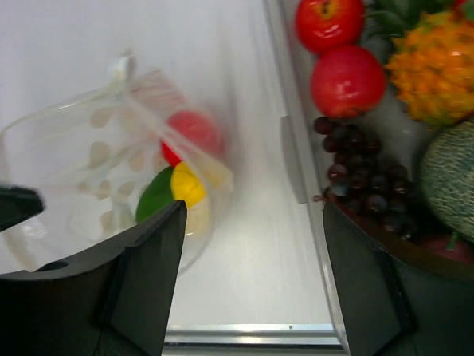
to line up with the gripper, the spiky orange fruit at (446, 69) should go in the frame to the left.
Direction to move the gripper sideways, toward the netted melon at (469, 176): right.
In image terms, the vertical direction the spiky orange fruit at (446, 69) must move to reach the netted melon at (469, 176) is down.
